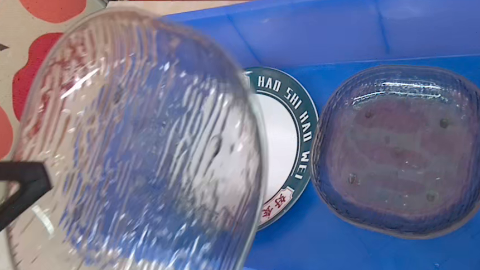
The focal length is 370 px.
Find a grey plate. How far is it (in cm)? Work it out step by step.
Location: (403, 153)
Opposite edges: (385, 233), (427, 66)
Apparent span = sqrt((427 - 385)^2 + (233 - 66)^2) = 172 px
True span: about 14.4 cm
Depth = focal length * true span / apparent span = 370 * 14.4 / 172 = 31.0 cm
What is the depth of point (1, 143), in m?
0.648
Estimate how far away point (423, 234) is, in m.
0.283
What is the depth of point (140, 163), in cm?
18.4
